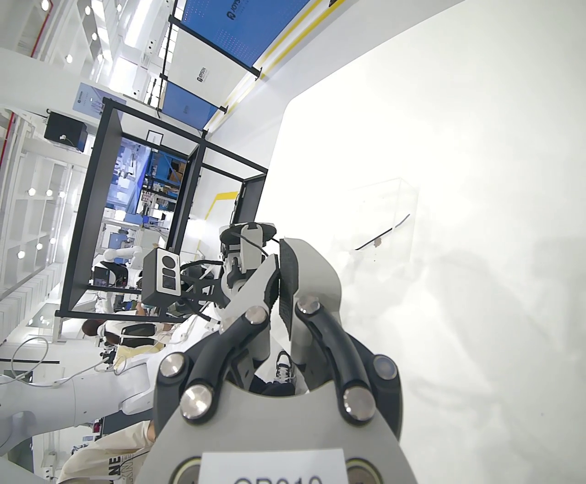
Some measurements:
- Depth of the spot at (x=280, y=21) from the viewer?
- 2308 mm.
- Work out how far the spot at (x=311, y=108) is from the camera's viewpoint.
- 567 mm.
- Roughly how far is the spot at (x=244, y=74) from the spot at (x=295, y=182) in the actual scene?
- 3550 mm.
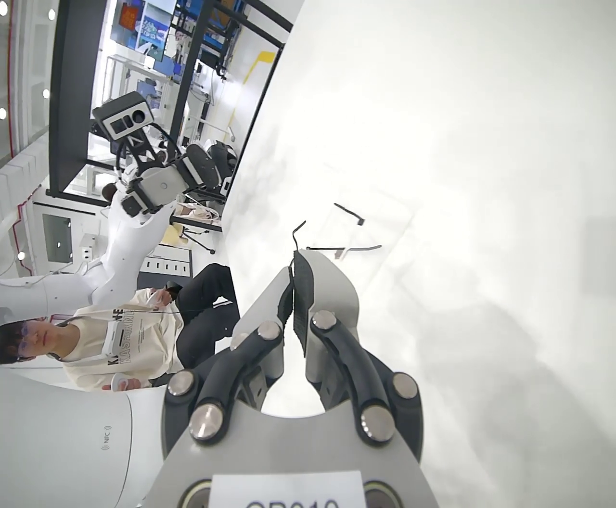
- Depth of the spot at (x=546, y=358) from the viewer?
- 102 mm.
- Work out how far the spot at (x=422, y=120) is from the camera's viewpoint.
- 179 mm.
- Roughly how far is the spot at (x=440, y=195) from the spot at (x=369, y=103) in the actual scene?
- 134 mm.
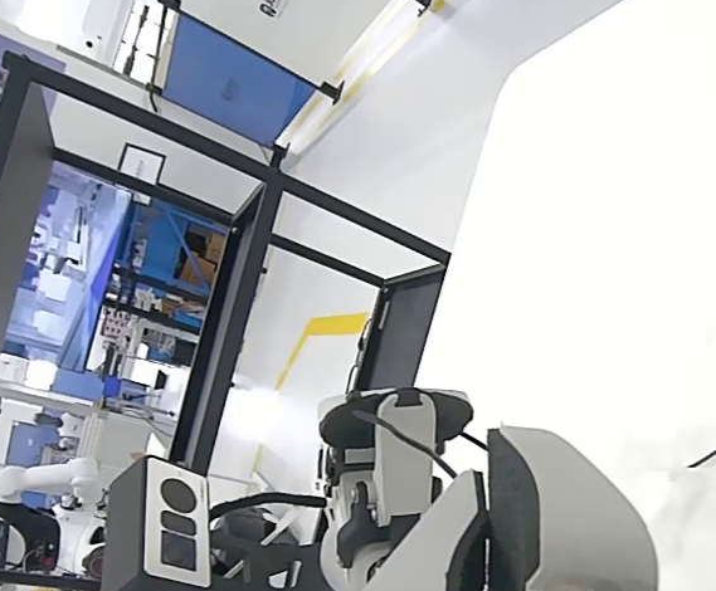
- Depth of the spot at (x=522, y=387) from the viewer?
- 483 mm.
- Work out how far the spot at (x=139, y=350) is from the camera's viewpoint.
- 4405 mm.
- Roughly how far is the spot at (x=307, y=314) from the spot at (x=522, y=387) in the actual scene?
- 3130 mm.
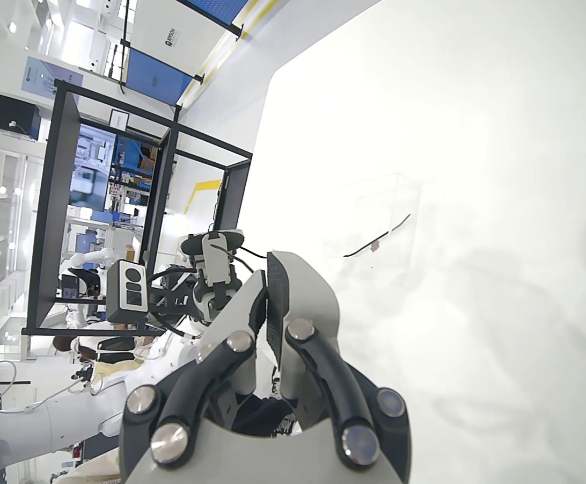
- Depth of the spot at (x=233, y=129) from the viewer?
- 2521 mm.
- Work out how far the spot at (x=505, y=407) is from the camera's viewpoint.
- 204 mm.
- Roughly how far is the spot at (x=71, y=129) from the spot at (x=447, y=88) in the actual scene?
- 1111 mm.
